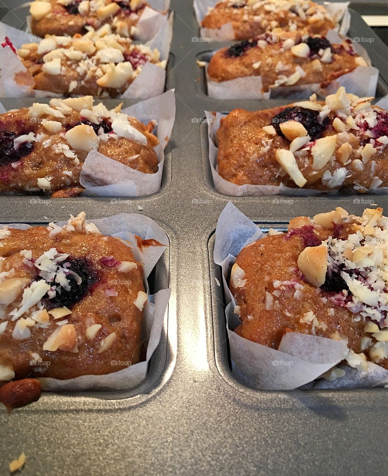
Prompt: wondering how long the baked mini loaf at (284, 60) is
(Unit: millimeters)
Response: around 84 millimeters

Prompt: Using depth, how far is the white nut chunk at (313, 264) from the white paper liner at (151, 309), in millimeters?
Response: around 61 millimeters

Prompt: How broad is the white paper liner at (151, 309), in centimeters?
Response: around 6.5 centimeters

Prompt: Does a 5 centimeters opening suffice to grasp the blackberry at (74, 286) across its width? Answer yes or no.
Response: yes

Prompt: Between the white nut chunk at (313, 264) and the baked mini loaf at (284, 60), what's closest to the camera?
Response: the white nut chunk

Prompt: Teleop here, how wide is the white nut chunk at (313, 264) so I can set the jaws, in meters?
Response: around 0.011 meters

